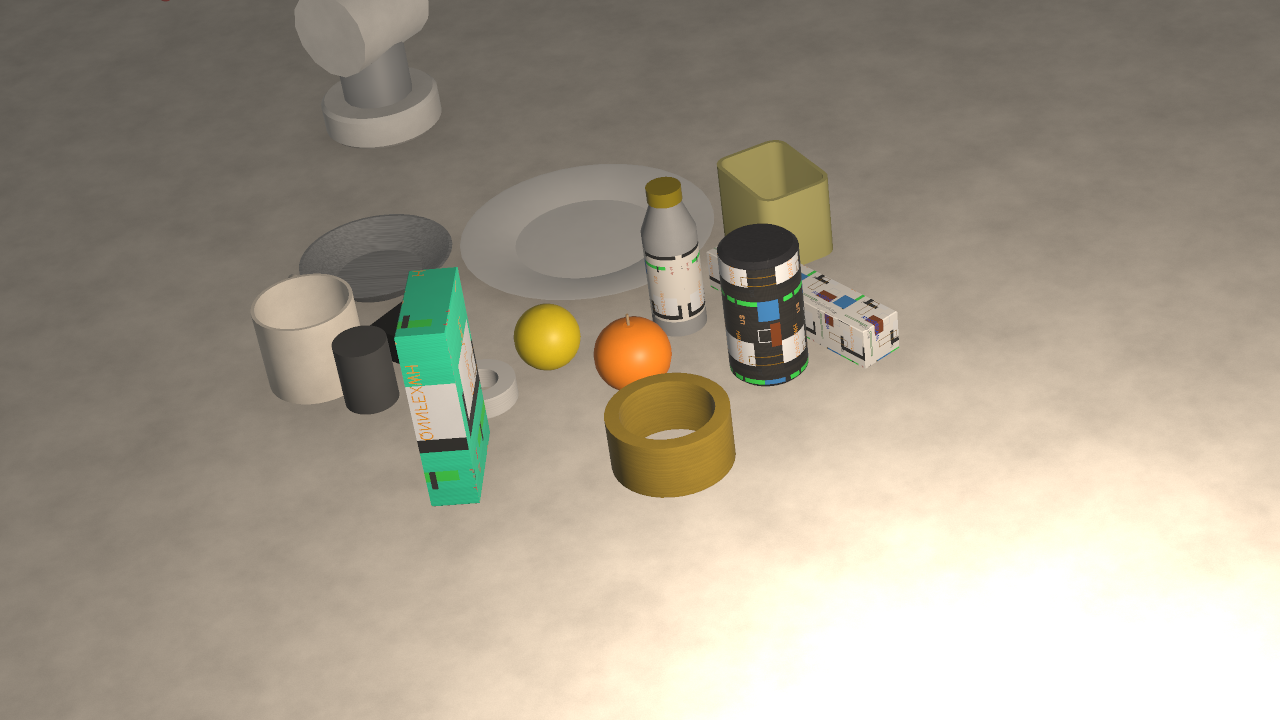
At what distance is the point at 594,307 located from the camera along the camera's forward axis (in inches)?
73.65

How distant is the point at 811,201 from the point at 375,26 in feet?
1.670

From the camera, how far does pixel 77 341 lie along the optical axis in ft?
6.313

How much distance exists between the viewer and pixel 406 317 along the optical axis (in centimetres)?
159.2

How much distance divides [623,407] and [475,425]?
11.8cm

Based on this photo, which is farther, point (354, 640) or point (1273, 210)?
point (1273, 210)

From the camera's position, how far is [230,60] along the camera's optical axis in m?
2.368

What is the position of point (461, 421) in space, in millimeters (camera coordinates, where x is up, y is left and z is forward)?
(-47, 136, 1614)

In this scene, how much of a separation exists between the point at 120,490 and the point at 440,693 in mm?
394

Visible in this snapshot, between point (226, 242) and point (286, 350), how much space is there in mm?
307

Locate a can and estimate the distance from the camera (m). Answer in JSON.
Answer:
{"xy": [763, 304], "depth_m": 1.692}

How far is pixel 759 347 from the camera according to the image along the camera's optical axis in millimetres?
1717

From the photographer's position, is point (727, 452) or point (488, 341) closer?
point (727, 452)

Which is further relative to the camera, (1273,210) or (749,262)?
(1273,210)

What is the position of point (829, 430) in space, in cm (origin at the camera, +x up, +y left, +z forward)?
(-5.6, -15.1, 168.5)

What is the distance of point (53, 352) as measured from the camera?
1.914m

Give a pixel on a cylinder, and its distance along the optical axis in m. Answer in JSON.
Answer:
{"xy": [365, 369], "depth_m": 1.751}

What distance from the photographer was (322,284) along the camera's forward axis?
5.997 ft

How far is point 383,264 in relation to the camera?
1964 millimetres
